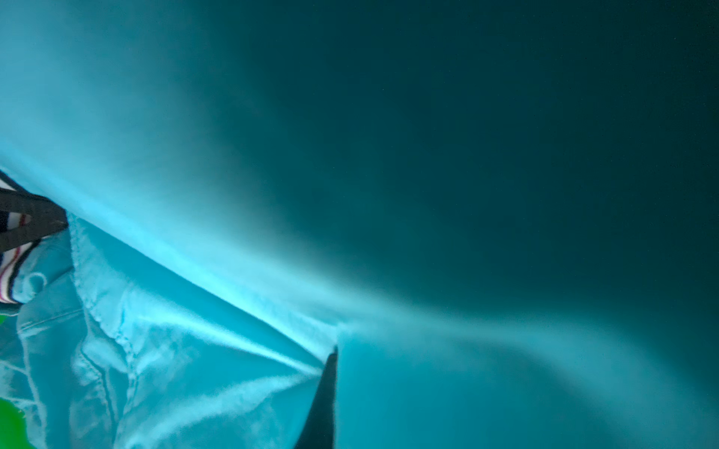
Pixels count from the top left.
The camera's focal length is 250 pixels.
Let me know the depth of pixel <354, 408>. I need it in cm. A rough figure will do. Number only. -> 13
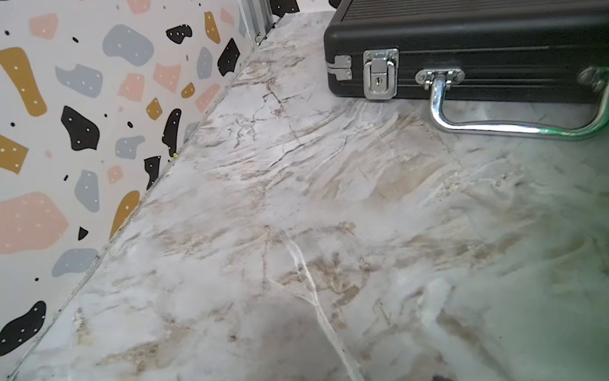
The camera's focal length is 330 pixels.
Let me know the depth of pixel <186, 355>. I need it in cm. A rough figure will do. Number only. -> 20
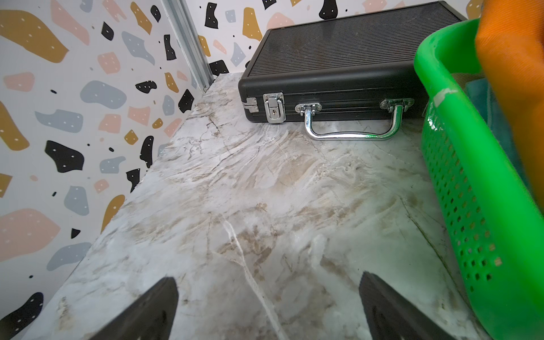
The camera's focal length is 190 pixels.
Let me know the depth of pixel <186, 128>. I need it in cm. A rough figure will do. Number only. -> 34
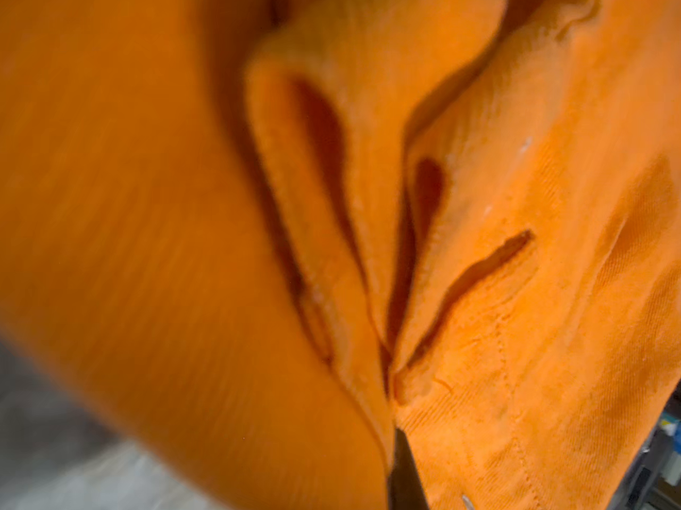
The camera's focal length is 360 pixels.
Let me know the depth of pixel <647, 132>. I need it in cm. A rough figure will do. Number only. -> 14
